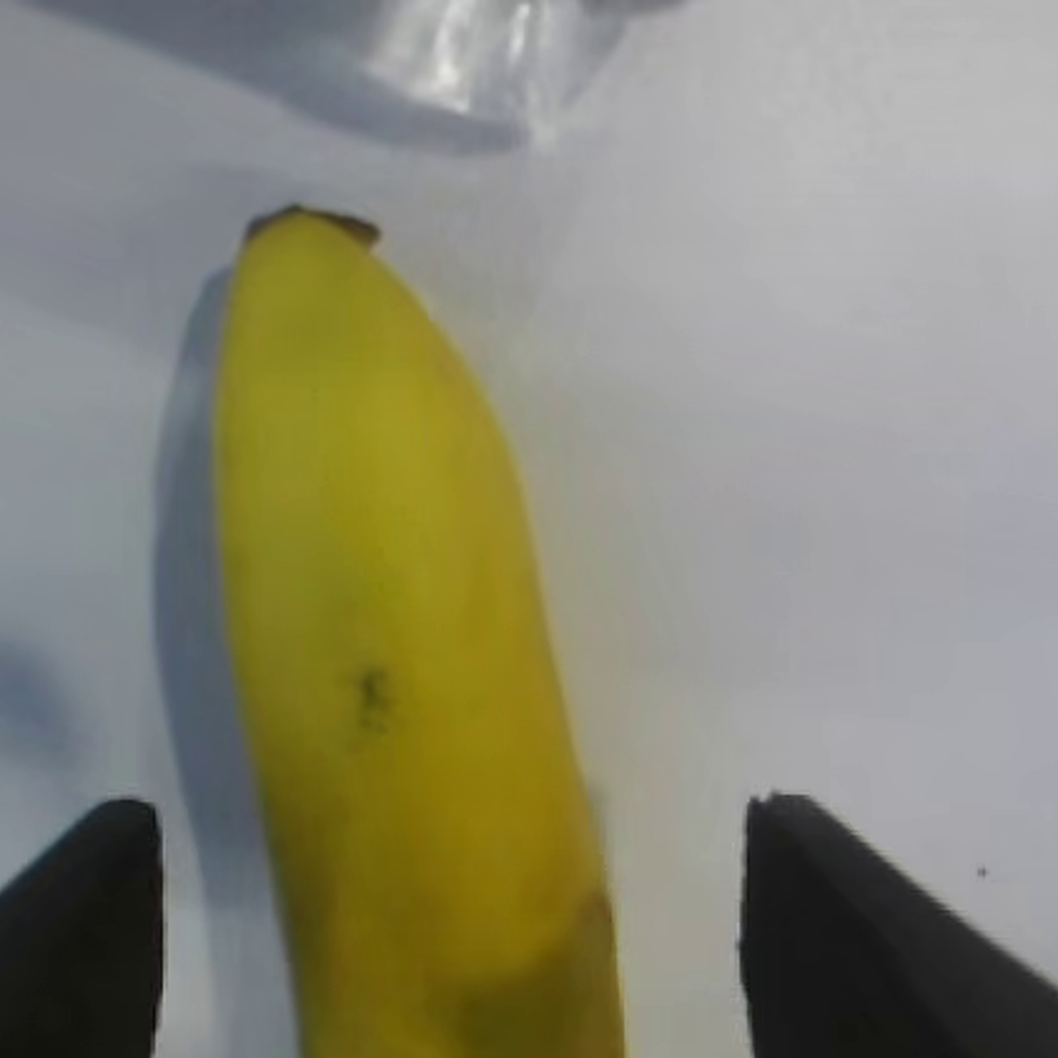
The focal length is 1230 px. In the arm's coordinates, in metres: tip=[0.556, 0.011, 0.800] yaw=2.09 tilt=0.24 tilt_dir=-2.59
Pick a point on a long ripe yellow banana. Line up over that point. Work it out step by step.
Long ripe yellow banana: pixel (404, 750)
Spot straight below the gripper: (454, 885)
Error right in the picture ≈ -0.005 m
Error up in the picture ≈ 0.016 m
Picture right, in the arm's axes = (cos(yaw), sin(yaw)) = (cos(2.09), sin(2.09)) = (-0.496, 0.868)
Picture up, in the arm's axes = (-sin(yaw), cos(yaw)) = (-0.868, -0.496)
Move = error right × picture right + error up × picture up = -0.005 × (-0.496, 0.868) + 0.016 × (-0.868, -0.496) = (-0.011, -0.012) m
Target = tip + move = (0.556, 0.011) + (-0.011, -0.012) = (0.545, -0.001) m
Distance to move = √((-0.011)² + (-0.012)²) = 0.016 m
Lined up to begin with (within 0.02 m)? 0.016 < 0.02, so yes
